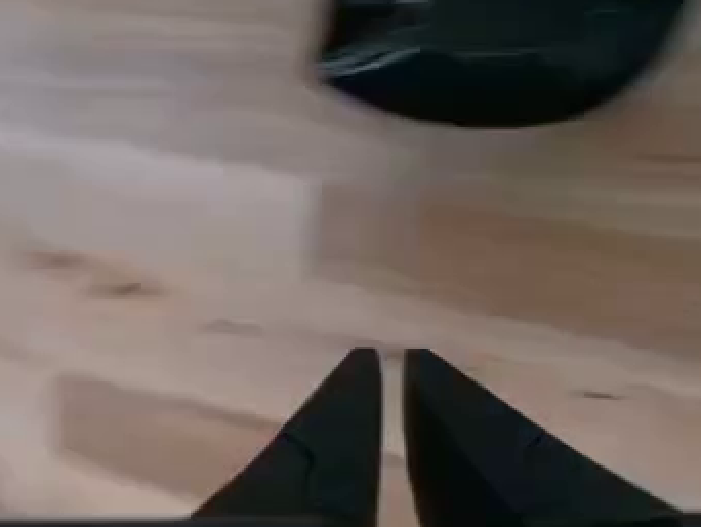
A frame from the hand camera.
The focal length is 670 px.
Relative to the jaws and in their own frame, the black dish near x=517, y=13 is 1 inch right, 2 inches up and 3 inches forward.
